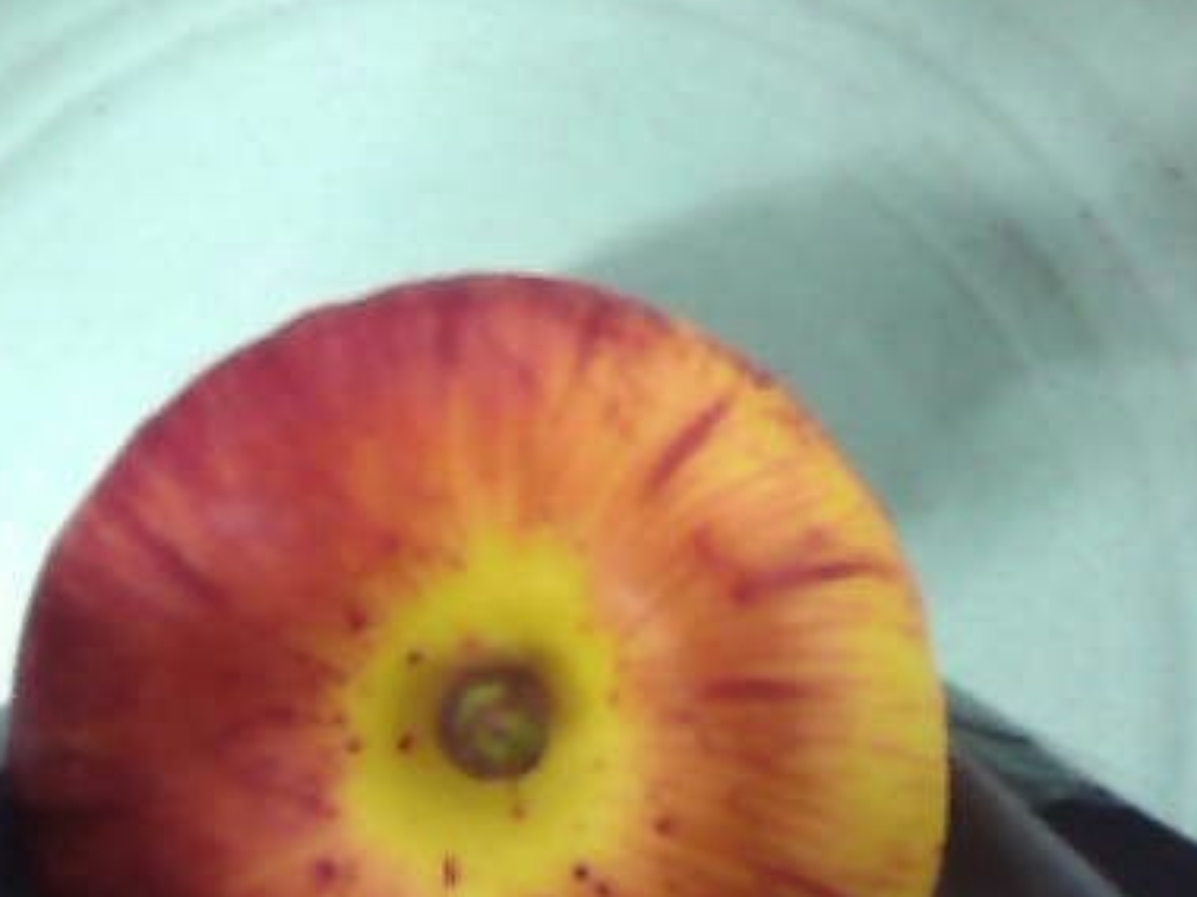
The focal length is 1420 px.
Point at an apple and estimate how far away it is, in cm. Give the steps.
Pixel: (478, 702)
Edge pixels: (13, 738), (944, 707)
Size in the image = sqrt((944 - 13)**2 + (738 - 707)**2) = 932 px
Real size ~ 6.2 cm
Distance from the camera = focal length * real size / size in the image = 1420 * 6.2 / 932 = 9.4 cm
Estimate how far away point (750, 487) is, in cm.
8.9
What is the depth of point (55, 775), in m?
0.093
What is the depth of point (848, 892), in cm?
8.9
